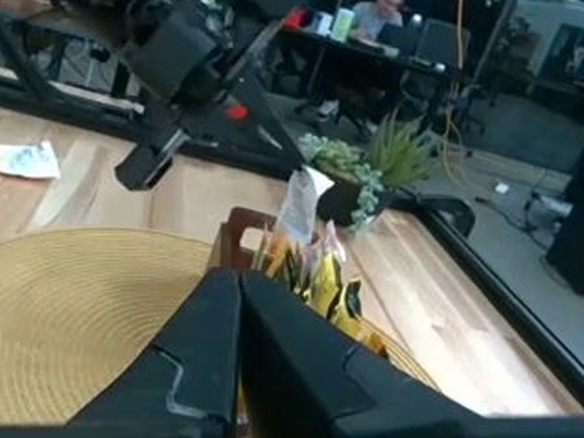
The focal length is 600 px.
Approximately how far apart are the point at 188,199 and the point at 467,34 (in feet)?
12.744

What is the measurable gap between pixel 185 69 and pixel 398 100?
12.559 ft

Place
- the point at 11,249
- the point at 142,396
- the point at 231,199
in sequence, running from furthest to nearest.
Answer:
the point at 231,199, the point at 11,249, the point at 142,396

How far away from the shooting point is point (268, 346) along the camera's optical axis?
3.28 inches

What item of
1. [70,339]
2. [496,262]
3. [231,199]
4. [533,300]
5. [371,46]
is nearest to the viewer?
[70,339]

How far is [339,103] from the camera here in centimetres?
400.7

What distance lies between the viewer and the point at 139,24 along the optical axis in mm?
357

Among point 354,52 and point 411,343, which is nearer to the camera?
point 411,343

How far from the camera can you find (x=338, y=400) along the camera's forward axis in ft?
0.212

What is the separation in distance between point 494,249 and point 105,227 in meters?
3.307

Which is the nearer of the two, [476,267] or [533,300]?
[476,267]

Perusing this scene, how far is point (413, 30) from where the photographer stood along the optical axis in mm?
3878

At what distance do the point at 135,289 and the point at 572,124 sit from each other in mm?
4285

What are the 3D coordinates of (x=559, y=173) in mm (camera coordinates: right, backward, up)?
(1710, -4228, 299)

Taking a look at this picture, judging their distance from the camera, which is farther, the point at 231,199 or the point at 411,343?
the point at 231,199

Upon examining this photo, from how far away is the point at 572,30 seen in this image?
4166 mm

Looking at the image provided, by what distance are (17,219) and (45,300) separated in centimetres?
11.5

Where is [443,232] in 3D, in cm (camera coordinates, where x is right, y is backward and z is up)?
(17.6, -75.7, -1.6)

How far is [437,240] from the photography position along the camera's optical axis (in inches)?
29.79

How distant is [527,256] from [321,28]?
1.815 metres

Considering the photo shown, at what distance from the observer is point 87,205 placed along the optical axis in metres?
0.515

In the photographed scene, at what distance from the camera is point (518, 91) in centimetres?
420.9

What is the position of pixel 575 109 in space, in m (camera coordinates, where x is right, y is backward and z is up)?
(1.799, -4.183, 0.712)
